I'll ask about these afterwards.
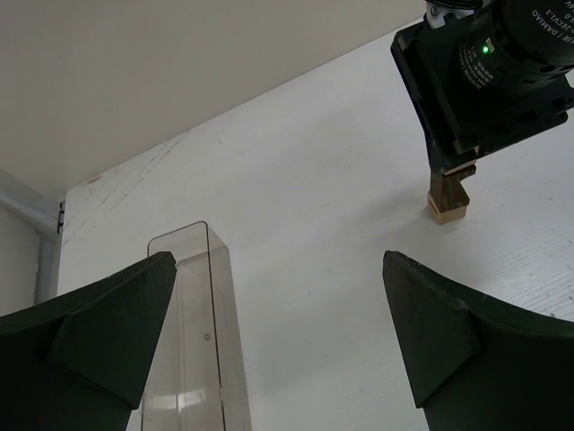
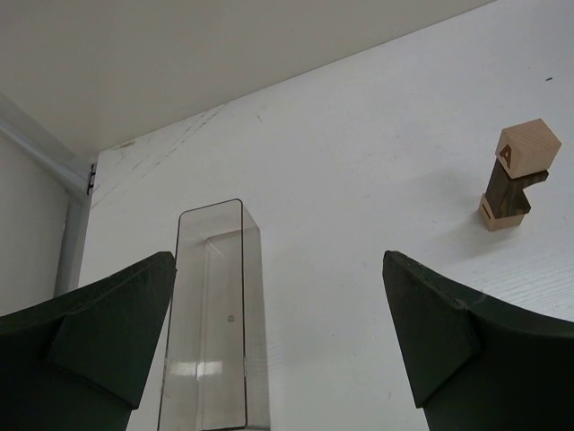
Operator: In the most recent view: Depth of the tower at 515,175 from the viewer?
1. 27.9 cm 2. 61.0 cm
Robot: 1.
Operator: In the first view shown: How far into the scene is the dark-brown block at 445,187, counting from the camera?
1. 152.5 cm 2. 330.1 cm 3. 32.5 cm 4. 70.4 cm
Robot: 3.
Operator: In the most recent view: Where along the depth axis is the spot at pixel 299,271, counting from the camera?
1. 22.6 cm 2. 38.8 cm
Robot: 2.
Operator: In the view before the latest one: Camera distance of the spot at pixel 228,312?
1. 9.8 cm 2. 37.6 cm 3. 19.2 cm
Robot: 2.
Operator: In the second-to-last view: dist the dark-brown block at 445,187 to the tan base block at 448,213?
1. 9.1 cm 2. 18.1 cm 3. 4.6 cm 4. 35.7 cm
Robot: 3.
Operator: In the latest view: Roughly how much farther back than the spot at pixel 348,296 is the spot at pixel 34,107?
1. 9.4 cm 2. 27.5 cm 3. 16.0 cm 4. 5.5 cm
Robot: 3.
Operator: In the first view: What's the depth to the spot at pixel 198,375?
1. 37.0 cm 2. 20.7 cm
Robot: 1.
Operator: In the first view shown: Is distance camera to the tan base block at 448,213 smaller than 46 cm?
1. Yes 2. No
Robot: 1.
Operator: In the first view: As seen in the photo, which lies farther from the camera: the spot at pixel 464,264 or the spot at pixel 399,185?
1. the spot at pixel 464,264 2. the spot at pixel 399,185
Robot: 2.
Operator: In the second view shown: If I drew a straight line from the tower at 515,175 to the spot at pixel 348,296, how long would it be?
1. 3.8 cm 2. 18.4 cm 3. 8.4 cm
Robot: 2.
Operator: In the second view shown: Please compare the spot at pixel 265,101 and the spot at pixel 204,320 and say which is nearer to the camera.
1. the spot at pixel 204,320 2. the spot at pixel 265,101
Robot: 1.
